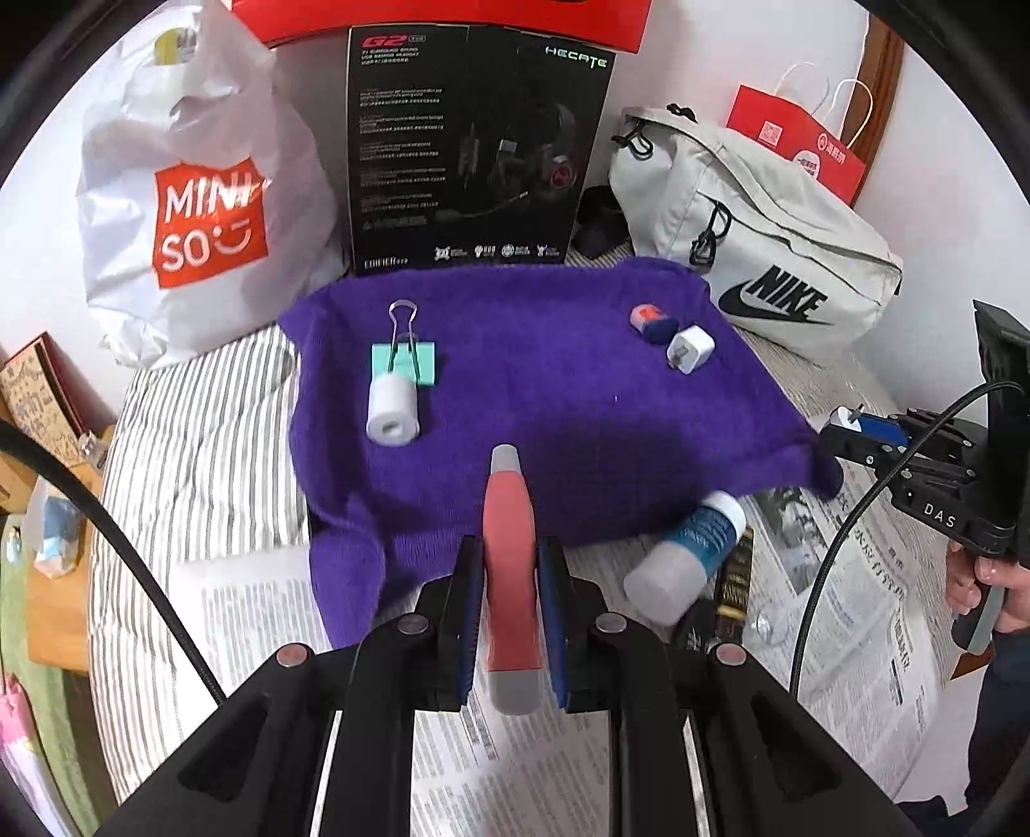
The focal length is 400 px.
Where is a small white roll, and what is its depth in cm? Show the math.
Location: (391, 425)
Edge pixels: (393, 373), (393, 446)
Apparent span = 446 - 373 = 73 px
True span ≈ 4.2 cm
Distance from the camera = focal length × true span / apparent span = 400 × 4.2 / 73 = 23.0 cm
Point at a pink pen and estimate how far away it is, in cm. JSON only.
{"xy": [509, 530], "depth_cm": 12.0}
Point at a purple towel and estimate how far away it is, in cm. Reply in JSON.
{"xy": [620, 440], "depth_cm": 24.6}
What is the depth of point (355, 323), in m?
0.26
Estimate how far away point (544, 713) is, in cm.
15.4
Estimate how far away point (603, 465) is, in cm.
23.3
